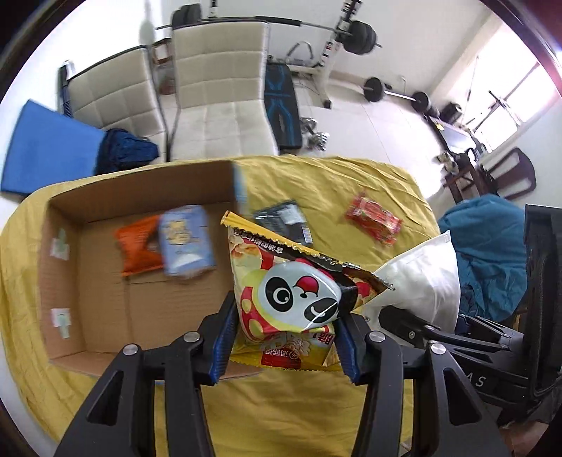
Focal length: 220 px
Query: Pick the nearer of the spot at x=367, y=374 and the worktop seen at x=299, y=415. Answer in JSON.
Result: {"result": "spot at x=367, y=374"}
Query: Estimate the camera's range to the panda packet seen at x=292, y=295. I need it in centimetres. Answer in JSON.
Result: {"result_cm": 8.9}
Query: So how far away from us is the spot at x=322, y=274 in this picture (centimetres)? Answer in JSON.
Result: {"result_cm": 9.4}
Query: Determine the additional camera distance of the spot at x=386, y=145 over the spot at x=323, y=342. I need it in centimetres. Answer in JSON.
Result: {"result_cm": 140.0}
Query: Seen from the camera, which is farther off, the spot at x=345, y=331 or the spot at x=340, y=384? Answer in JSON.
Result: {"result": "spot at x=340, y=384"}
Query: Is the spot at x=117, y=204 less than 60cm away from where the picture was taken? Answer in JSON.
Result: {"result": true}
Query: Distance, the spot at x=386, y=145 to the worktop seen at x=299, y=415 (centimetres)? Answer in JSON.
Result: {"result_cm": 182.6}
